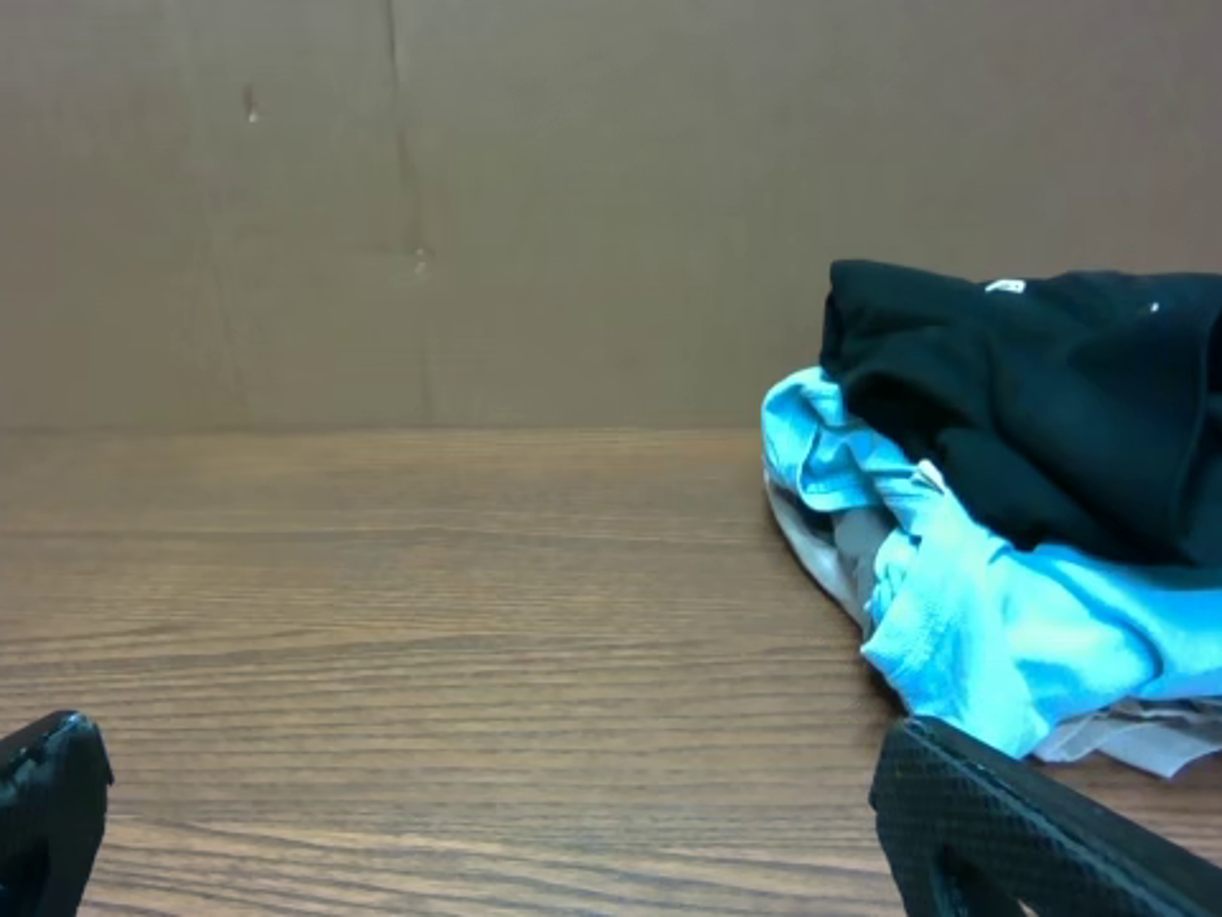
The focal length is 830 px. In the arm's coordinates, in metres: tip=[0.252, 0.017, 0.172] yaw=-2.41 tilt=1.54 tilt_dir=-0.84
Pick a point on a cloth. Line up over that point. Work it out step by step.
Cloth: at (1098, 393)
Where the gripper would land: below the image
Offset right in the image ≈ 0.224 m
Offset up in the image ≈ 0.218 m
Image right, in the arm's axes = (cos(yaw), sin(yaw)) = (cos(-2.41), sin(-2.41)) = (-0.744, -0.668)
Image up, in the arm's axes = (-sin(yaw), cos(yaw)) = (0.668, -0.744)
Move = offset right * image right + offset up * image up = 0.224 * (-0.744, -0.668) + 0.218 * (0.668, -0.744) = (-0.021, -0.312) m
New position = tip + move = (0.252, 0.017) + (-0.021, -0.312) = (0.231, -0.295) m
Distance to move = sqrt((-0.021)^2 + (-0.312)^2) = 0.313 m
Lined up before the move (within 0.02 m)? 0.313 >= 0.02, so no
